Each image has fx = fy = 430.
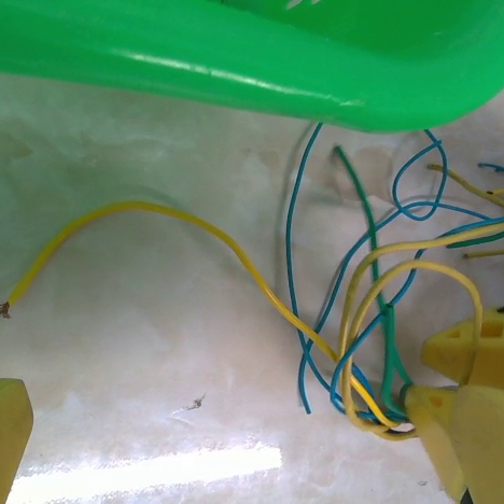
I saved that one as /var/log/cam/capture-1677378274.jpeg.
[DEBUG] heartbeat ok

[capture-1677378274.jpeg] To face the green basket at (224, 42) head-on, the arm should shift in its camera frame up.
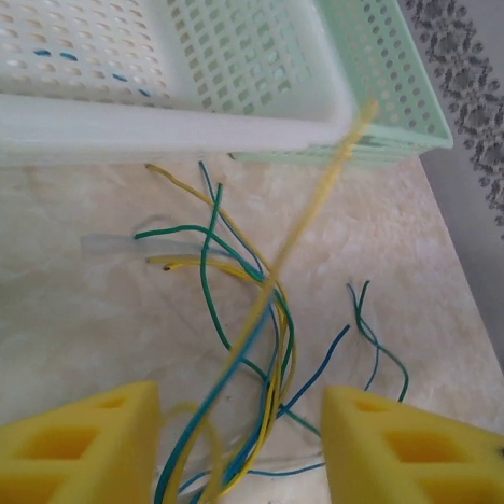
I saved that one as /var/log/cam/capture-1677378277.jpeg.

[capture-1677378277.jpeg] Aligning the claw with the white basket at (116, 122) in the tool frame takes 0.04 m to the left and 0.05 m up.
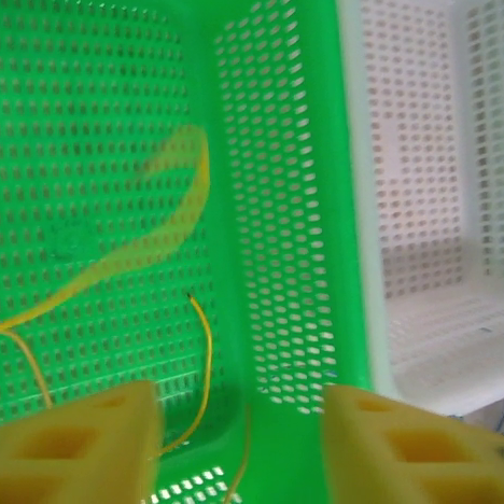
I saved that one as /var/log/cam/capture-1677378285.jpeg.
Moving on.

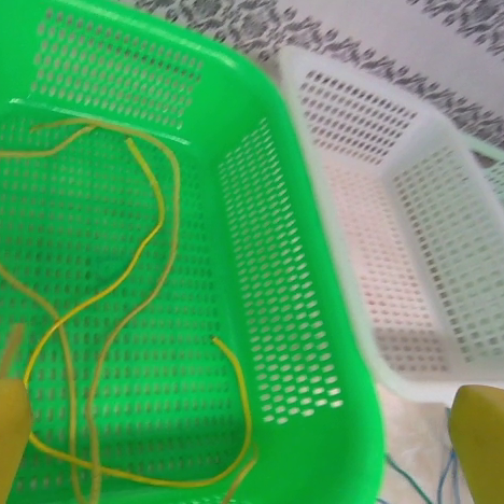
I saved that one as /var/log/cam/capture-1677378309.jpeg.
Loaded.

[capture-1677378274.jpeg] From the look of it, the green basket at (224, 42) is 0.06 m from the camera.
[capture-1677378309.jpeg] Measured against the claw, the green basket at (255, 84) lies right.
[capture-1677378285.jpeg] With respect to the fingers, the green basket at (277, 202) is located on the right.
